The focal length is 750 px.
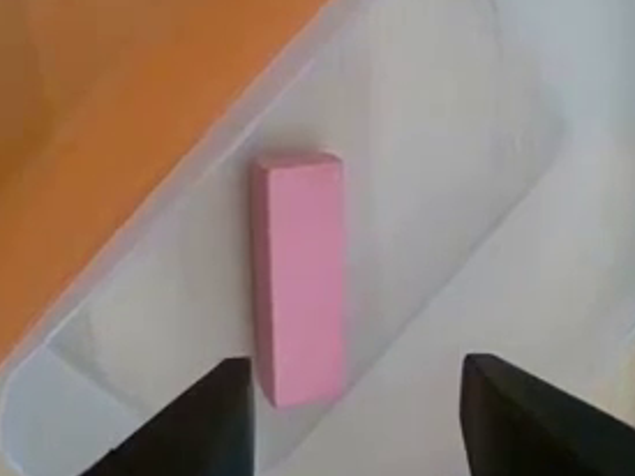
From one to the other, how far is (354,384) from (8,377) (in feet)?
0.461

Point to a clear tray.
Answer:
(559, 206)

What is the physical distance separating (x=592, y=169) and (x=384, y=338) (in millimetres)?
98

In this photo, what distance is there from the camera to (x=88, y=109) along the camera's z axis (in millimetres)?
199

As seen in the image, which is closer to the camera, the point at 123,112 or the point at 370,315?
the point at 123,112

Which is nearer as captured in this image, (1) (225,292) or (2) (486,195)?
(1) (225,292)

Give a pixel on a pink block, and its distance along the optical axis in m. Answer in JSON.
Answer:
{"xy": [299, 276], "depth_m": 0.222}

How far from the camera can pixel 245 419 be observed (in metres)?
0.090

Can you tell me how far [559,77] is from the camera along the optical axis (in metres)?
0.262

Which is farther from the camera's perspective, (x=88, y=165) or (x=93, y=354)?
(x=93, y=354)

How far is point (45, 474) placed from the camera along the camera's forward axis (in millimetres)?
153

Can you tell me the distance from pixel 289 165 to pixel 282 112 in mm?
19

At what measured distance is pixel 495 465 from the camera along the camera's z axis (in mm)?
92

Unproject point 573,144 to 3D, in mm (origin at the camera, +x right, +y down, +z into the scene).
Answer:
(90, -33, 272)

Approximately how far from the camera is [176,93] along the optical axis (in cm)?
17.3

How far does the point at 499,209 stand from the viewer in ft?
0.874

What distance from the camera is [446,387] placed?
0.276 m

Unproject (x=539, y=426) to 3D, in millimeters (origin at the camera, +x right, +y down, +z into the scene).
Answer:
(24, 20, 81)

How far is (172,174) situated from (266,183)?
69mm
